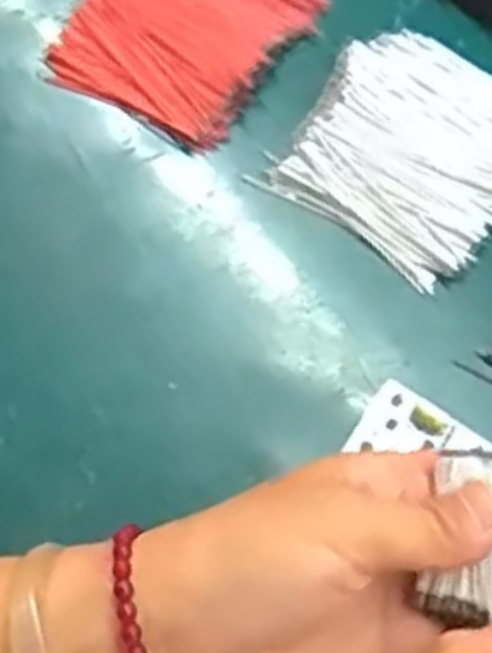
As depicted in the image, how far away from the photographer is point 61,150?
443mm

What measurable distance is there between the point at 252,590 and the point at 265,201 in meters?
0.192

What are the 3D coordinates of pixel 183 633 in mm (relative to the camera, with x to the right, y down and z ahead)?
(-18, 87, 302)

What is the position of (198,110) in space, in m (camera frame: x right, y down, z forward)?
(-0.021, -0.094, 0.444)

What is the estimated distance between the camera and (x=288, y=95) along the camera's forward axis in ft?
1.529

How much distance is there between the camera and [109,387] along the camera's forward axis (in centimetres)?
40.1

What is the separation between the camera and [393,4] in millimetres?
485

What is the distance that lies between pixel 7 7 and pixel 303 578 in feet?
0.999

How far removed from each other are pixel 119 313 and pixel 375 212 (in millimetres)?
115

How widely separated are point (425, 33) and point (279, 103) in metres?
0.077

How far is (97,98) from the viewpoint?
0.451m

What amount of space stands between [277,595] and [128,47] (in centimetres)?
25.8

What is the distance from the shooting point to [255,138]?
0.456 meters

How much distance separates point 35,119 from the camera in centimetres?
44.7

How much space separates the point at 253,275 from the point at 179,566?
6.03 inches

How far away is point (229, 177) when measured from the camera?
0.446m

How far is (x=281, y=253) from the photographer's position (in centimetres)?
43.4

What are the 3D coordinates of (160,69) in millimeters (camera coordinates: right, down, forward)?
(-38, -114, 448)
